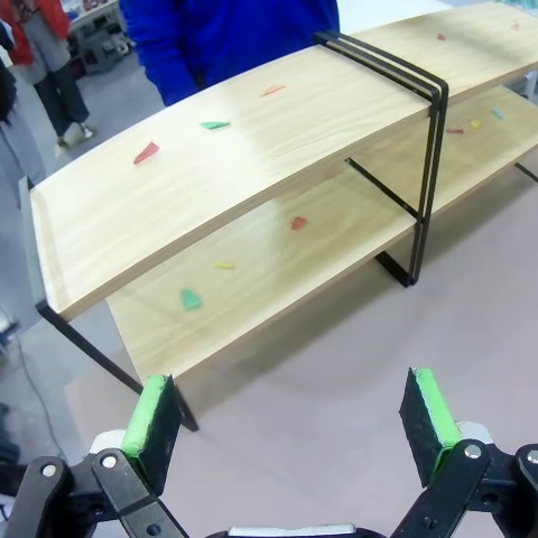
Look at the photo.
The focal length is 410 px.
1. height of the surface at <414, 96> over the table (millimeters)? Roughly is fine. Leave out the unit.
341
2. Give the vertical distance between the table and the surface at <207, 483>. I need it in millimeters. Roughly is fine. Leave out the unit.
0
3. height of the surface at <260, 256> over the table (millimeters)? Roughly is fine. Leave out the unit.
158
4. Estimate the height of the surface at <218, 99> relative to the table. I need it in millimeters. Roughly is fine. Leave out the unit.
340
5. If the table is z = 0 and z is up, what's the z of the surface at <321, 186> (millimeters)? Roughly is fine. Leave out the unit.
157
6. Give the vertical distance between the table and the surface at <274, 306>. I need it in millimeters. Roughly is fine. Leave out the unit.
158
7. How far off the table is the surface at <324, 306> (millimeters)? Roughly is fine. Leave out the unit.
0
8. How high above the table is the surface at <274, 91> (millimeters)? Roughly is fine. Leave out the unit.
340
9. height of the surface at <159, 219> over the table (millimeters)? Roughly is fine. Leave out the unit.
340
